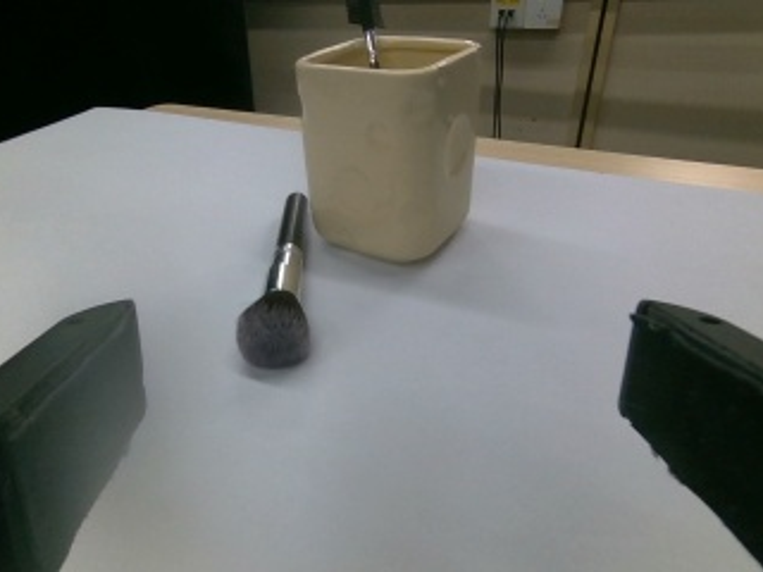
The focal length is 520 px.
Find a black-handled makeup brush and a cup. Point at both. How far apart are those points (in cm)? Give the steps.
Black-handled makeup brush: at (270, 320), depth ≈ 23.1 cm
Cup: at (387, 115), depth ≈ 24.8 cm
Gap in the image plane ≈ 11.1 cm
Depth gap = 24.8 - 23.1 = 1.7 cm
Distance = √(gap in the image plane² + depth gap²) = √(11.1² + 1.7²) = 11.2 cm
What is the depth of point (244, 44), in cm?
137.8
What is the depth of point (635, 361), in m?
0.08
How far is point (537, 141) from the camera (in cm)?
147.0
